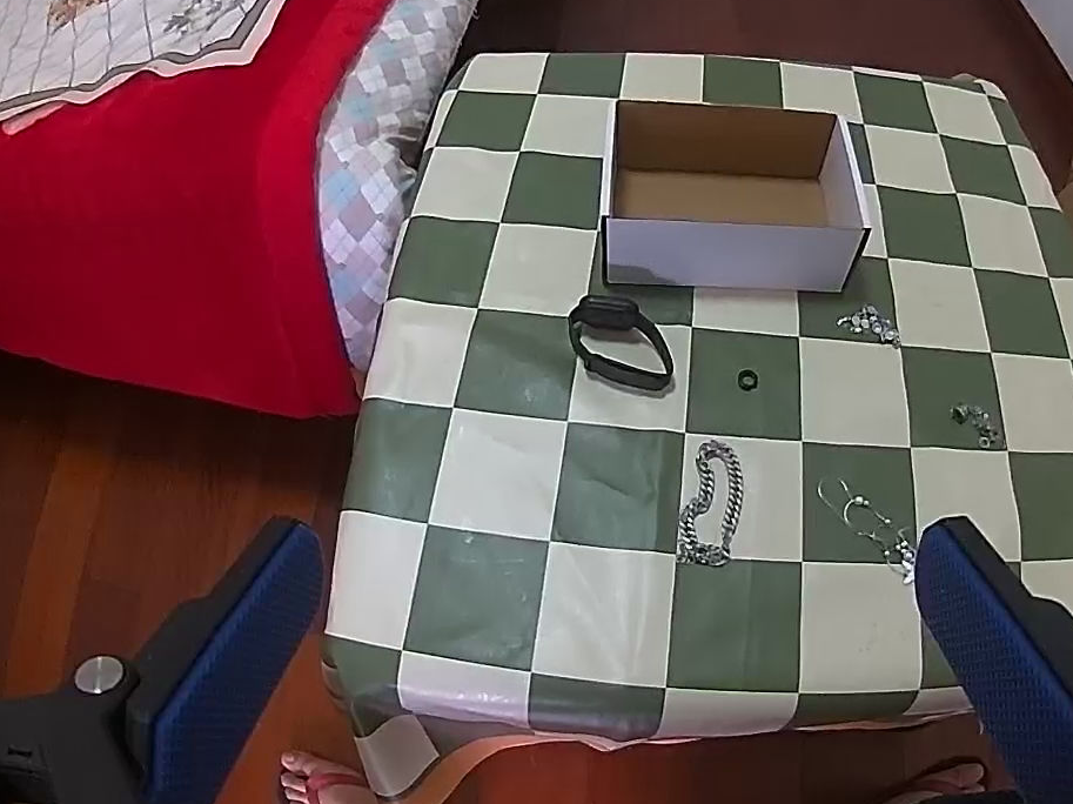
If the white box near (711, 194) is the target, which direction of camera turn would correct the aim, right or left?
right

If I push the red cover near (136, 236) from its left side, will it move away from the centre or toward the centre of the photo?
toward the centre

